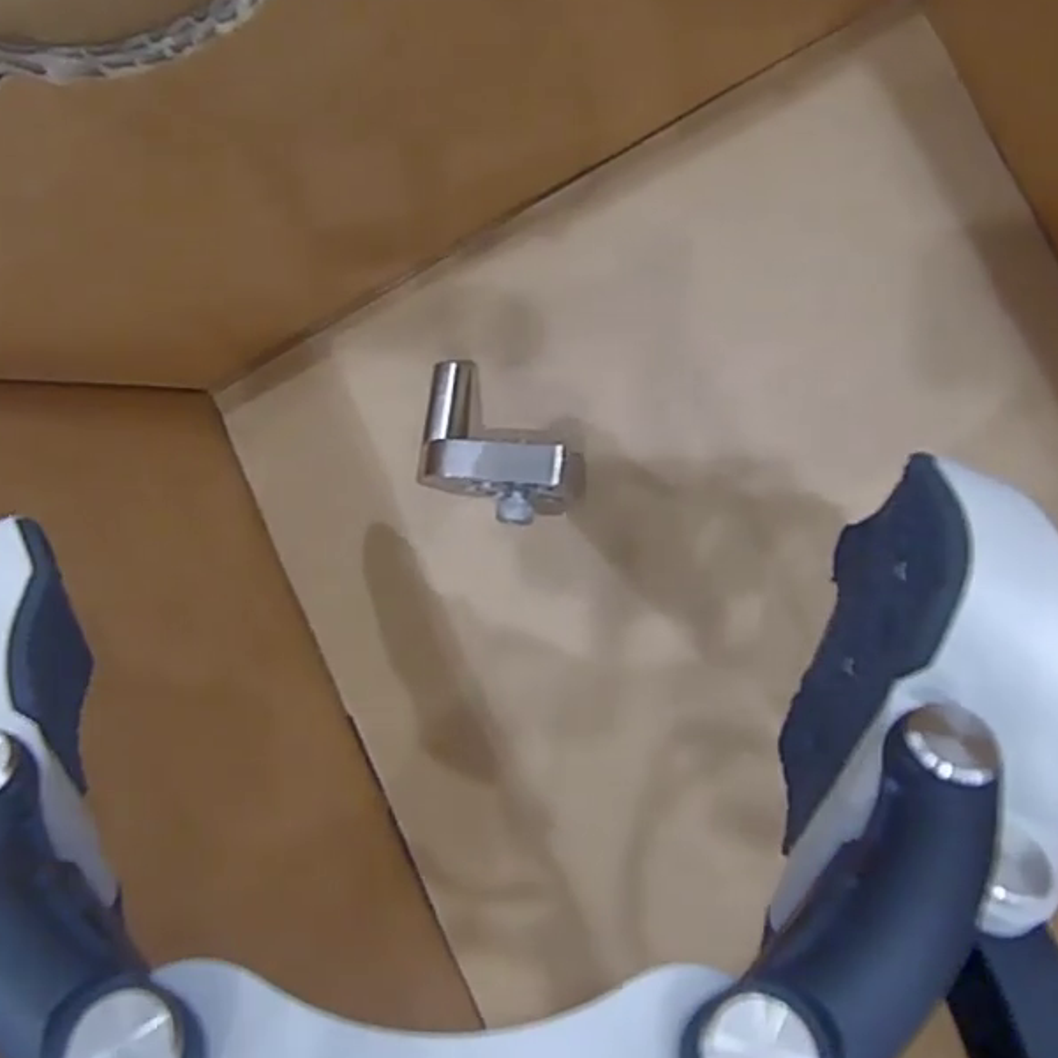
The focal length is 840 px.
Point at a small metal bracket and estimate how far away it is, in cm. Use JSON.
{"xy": [529, 473], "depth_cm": 20.9}
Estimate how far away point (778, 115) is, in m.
0.20
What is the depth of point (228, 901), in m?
0.19
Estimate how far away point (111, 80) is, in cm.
11.3
